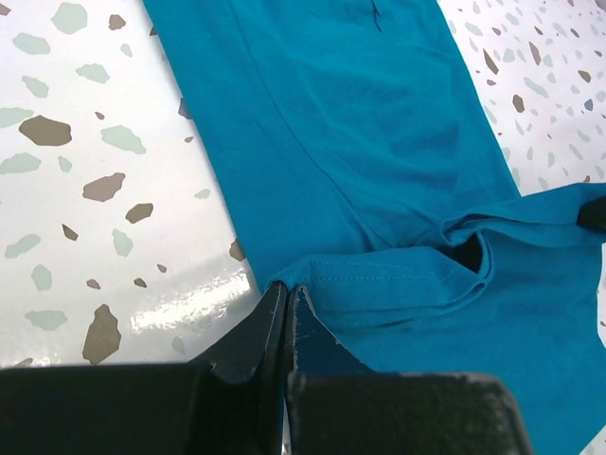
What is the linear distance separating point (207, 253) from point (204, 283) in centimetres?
1.6

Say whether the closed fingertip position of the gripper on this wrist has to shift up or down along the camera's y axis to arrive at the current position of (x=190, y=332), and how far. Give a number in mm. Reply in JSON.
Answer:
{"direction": "down", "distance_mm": 24}

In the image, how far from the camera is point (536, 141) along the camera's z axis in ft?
1.061

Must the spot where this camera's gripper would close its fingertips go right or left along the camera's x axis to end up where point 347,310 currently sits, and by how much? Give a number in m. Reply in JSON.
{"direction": "right", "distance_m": 0.026}

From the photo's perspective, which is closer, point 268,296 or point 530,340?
point 268,296

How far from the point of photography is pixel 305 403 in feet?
0.104

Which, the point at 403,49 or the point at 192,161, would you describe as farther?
the point at 403,49

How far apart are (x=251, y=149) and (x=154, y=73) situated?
0.227 feet

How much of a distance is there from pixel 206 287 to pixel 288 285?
0.062m

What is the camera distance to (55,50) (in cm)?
18.9

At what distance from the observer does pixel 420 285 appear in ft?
0.592

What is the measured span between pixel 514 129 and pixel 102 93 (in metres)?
0.313

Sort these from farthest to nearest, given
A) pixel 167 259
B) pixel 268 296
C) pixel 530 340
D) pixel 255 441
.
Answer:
pixel 530 340, pixel 167 259, pixel 268 296, pixel 255 441

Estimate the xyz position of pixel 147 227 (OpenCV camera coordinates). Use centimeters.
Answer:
(-8.0, -0.1, 18.2)

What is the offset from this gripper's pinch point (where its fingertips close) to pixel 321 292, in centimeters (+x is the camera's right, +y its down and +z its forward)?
(1.4, 0.2, 1.2)

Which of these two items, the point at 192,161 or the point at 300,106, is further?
the point at 300,106

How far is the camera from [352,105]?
0.244m

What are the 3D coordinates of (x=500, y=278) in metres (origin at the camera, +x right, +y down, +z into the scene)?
(0.116, 0.029, 0.223)

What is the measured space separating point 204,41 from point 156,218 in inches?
4.39

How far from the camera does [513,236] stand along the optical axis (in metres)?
0.197

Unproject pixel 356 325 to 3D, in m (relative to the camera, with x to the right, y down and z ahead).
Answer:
(0.023, 0.046, 0.179)

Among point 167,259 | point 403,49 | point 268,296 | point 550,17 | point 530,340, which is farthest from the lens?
point 550,17

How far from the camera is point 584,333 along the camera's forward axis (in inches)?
10.04

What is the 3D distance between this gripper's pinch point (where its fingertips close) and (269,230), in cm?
5.9

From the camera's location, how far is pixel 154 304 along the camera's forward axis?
174mm

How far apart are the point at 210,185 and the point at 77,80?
0.086 meters

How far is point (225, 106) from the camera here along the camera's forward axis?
211mm
